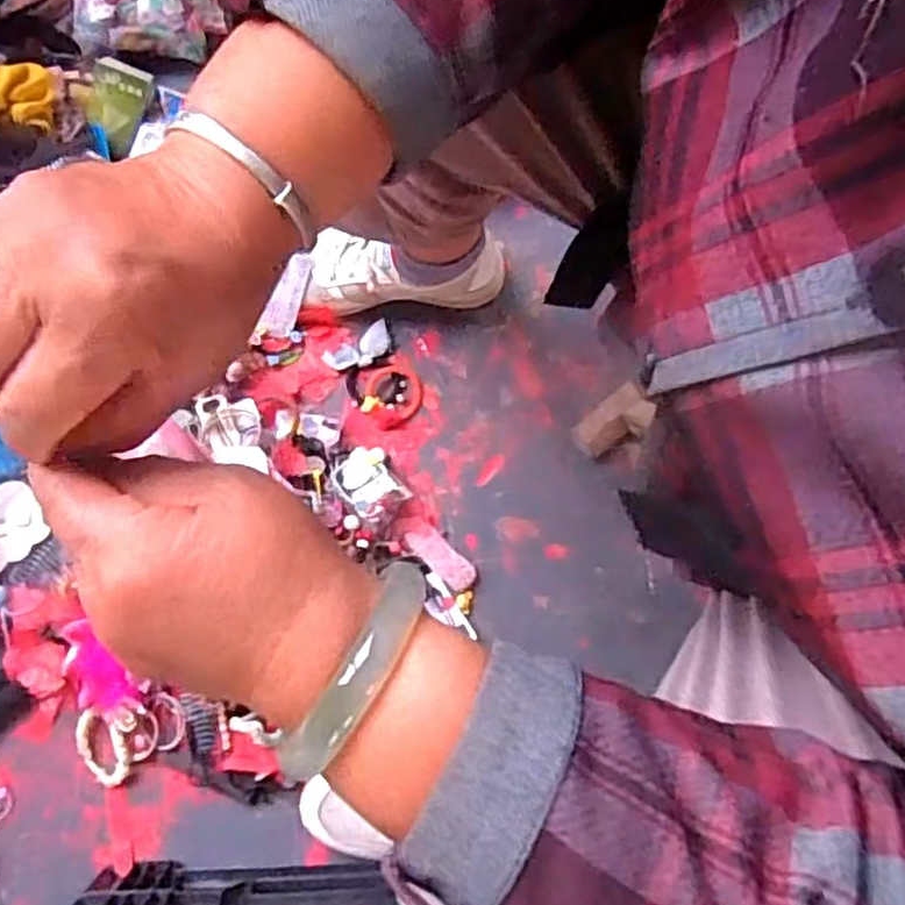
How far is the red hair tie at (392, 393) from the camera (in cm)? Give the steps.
Edges: (392, 364), (392, 429)
Physical size: about 6.4 cm
Size in the image = 429 - 364 = 65 px
Focal length: about 780 px
Depth = focal length * physical size / size in the image = 780 * 6.4 / 65 = 76.8 cm
